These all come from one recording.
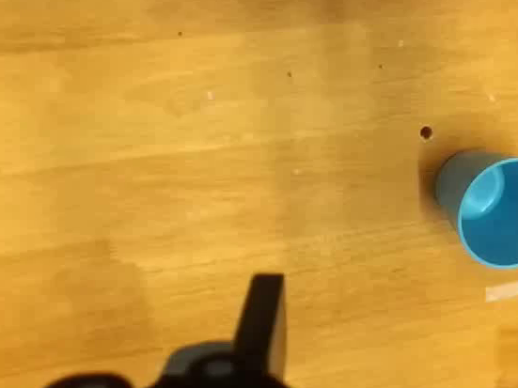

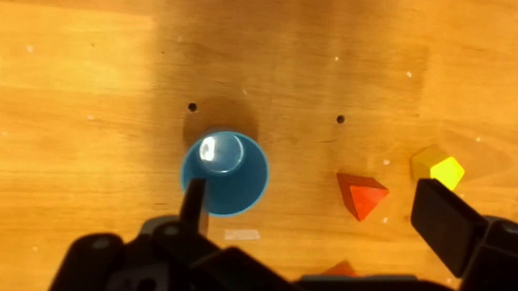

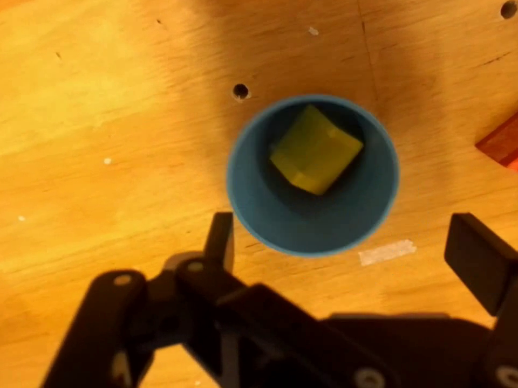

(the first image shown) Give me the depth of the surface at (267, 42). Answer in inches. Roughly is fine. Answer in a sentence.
From where the picture was taken, the surface at (267, 42) is about 19in away.
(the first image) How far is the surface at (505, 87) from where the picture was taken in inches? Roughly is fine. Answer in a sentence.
The camera is separated from the surface at (505, 87) by 20in.
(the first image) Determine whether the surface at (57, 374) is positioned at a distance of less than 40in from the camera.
Yep
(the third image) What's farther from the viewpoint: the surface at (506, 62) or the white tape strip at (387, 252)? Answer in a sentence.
Of the surface at (506, 62) and the white tape strip at (387, 252), the one with the larger depth is the white tape strip at (387, 252).
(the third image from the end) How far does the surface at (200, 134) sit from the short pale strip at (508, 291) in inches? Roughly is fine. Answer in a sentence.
The 3D distance between the short pale strip at (508, 291) and the surface at (200, 134) comes to 11in.
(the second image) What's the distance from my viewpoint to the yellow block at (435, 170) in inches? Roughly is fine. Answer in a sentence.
The yellow block at (435, 170) appears at a camera distance of 17in.
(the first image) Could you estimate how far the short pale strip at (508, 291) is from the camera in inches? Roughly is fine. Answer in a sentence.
The estimated depth of the short pale strip at (508, 291) from the camera is 21in.
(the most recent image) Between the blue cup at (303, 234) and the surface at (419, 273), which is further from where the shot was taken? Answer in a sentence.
Depth comparison of the surface at (419, 273) and the blue cup at (303, 234): the farther is the surface at (419, 273).
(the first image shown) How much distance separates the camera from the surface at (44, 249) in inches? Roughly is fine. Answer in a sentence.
Seen from the camera, the surface at (44, 249) lies at a depth of 20in.
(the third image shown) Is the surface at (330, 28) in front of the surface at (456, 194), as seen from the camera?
Yep
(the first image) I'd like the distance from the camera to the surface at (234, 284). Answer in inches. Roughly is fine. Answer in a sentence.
The surface at (234, 284) is at a depth of 21in.
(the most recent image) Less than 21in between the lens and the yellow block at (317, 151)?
Yep
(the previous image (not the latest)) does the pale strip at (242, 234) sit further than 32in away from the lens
Nope
